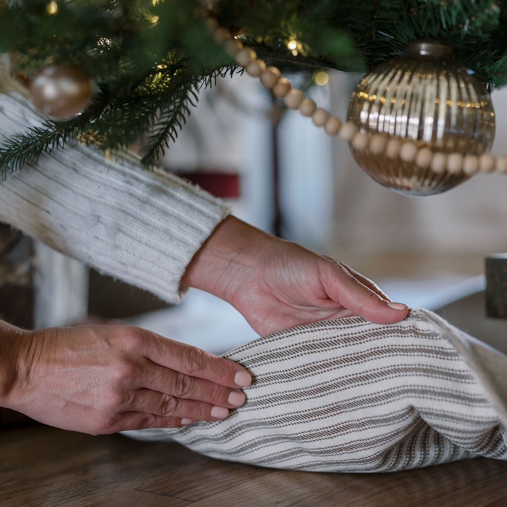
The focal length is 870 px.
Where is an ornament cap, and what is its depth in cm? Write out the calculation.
Position in the image: (429, 49)
Edges: (406, 48), (451, 50)
Span in the image = √((451 − 406)² + (50 − 48)²) = 45 px
Real span ≈ 3.0 cm
Distance = focal length × real span ÷ span in the image = 870 × 3.0 ÷ 45 = 58.0 cm
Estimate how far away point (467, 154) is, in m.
0.553
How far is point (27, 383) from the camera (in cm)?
67.5
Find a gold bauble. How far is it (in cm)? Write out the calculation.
Position in the image: (422, 115)
Edges: (396, 190), (446, 45)
Span in the image = √((446 − 396)² + (190 − 45)²) = 153 px
Real span ≈ 9.9 cm
Distance = focal length × real span ÷ span in the image = 870 × 9.9 ÷ 153 = 56.3 cm
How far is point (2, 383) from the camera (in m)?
0.663
